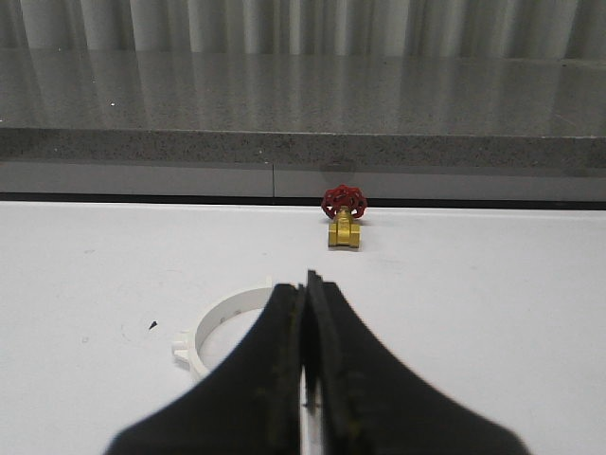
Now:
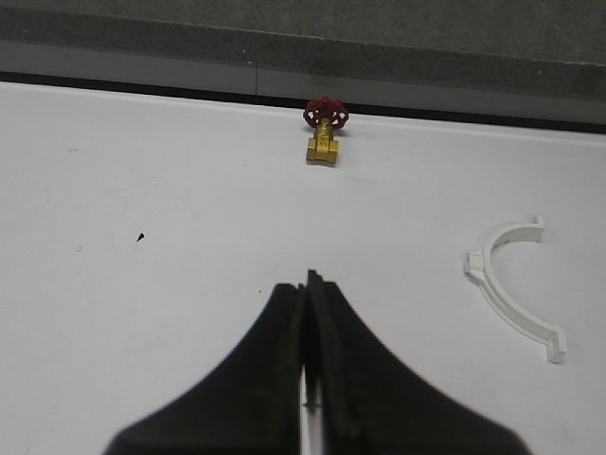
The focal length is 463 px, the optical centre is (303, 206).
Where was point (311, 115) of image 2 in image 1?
[329, 206]
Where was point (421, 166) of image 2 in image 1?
[450, 246]
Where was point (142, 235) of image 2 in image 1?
[155, 323]
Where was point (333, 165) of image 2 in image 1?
[356, 249]
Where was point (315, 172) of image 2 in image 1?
[338, 257]
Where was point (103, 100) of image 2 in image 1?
[124, 210]
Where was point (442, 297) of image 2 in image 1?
[502, 369]
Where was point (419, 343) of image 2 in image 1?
hidden
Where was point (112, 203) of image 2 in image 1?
[125, 294]
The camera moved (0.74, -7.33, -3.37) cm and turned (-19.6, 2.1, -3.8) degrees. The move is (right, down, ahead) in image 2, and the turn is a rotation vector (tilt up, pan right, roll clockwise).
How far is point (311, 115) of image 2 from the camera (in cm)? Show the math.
Match in image 1: (329, 206)
Lens distortion: small
With the camera's turn undone = (329, 206) rotated by (19.6, -2.1, 3.8) degrees = (318, 43)
Parallax in y = 43 − 115 = -72 px
Pixels from centre = 43 − 206 = -163 px
Depth = (focal length × move down − pixels from centre × move ahead) / parallax = (463 × (-7.33) − (-163) × (-3.37)) / (-72) = (-3393.79 − 549.31) / (-72) = -3943.1 / (-72) = 54.8 cm
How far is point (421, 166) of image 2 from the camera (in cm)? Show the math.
Match in image 1: (450, 246)
Lens distortion: small
With the camera's turn undone = (450, 246) rotated by (19.6, -2.1, 3.8) degrees = (437, 95)
Parallax in y = 95 − 166 = -71 px
Pixels from centre = 95 − 206 = -111 px
Depth = (focal length × move down − pixels from centre × move ahead) / parallax = (463 × (-7.33) − (-111) × (-3.37)) / (-71) = (-3393.79 − 374.07) / (-71) = -3767.86 / (-71) = 53.1 cm
